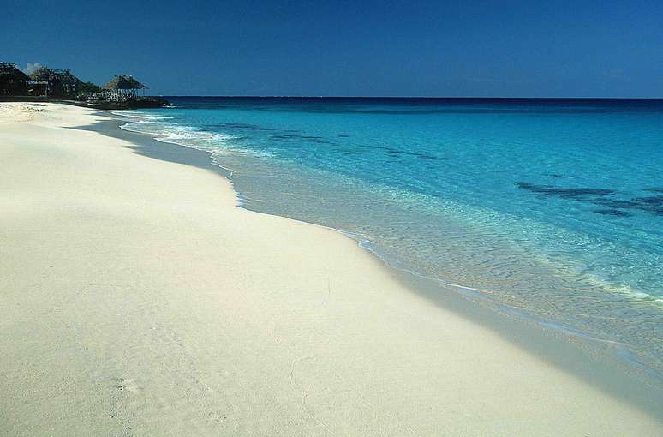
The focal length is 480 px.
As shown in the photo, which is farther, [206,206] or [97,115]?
[97,115]

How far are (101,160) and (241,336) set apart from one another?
1022cm

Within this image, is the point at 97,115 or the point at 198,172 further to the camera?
the point at 97,115

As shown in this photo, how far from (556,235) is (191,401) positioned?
7.30 m

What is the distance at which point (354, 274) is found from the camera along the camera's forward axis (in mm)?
5809

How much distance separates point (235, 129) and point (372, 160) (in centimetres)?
1722

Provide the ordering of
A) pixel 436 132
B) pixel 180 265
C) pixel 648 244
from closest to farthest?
pixel 180 265, pixel 648 244, pixel 436 132

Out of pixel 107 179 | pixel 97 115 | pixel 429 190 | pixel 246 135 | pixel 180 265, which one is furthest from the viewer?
pixel 97 115

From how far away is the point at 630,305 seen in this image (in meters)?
5.51

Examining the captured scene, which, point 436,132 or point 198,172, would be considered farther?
point 436,132

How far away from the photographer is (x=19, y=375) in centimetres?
300

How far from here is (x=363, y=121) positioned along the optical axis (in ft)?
152

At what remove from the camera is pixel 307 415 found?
301 cm

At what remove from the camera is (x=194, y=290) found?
461cm

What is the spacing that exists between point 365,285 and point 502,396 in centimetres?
224

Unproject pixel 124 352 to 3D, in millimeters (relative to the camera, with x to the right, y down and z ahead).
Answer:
(-1459, 946, 3389)

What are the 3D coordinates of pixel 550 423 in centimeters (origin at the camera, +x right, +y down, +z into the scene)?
(146, 137, 320)

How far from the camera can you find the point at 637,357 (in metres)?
4.39

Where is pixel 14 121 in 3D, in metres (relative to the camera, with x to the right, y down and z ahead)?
(-15.25, -4.67, 23.08)

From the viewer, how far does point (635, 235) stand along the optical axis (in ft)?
28.1

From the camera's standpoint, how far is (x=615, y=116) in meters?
64.6

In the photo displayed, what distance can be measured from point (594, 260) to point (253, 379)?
19.0ft

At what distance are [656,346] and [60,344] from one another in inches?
204
